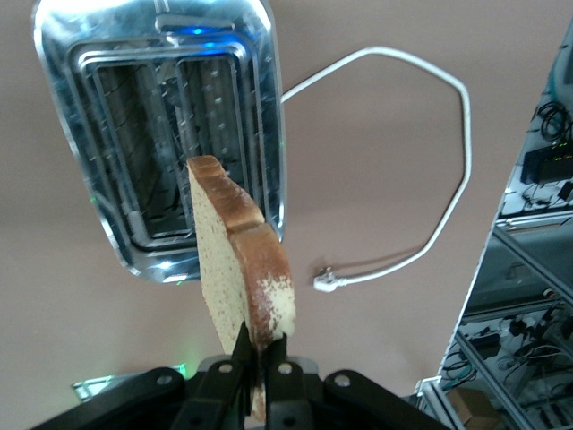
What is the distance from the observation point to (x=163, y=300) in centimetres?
56.3

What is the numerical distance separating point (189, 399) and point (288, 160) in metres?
0.404

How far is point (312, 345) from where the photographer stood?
27.35 inches

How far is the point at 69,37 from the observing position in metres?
0.210

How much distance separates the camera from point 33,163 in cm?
41.6

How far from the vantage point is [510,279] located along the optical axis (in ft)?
6.398

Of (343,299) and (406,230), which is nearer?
(406,230)

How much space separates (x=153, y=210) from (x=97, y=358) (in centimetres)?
44.9

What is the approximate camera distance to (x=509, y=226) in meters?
1.596

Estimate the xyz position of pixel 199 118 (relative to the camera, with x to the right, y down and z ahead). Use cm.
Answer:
(-6.7, -7.4, 26.0)

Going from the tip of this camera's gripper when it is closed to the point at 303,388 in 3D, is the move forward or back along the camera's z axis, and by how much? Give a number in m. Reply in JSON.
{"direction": "back", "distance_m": 0.057}

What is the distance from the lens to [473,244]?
630mm

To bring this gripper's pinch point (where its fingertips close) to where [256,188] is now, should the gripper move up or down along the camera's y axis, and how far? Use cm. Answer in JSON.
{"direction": "up", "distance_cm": 8.3}

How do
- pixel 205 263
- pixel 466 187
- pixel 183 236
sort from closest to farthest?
1. pixel 205 263
2. pixel 183 236
3. pixel 466 187

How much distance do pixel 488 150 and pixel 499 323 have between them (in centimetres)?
187.9

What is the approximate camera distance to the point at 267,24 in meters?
0.230

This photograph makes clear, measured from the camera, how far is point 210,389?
0.346ft

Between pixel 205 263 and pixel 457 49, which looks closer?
pixel 205 263

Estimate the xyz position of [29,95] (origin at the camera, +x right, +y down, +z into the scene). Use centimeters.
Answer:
(-28.7, -13.4, 37.9)

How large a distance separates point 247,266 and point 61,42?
0.194 metres

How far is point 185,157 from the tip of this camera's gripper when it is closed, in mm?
160

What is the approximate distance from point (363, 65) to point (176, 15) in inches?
10.92

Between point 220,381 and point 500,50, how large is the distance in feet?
1.747

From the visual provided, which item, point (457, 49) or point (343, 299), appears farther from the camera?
point (343, 299)

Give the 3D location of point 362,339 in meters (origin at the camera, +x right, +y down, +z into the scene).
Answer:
(0.152, 0.254, 0.715)

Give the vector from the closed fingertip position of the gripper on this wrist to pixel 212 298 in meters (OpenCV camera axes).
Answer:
(-0.033, -0.013, 0.035)

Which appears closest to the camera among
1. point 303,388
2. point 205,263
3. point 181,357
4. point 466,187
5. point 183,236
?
point 303,388
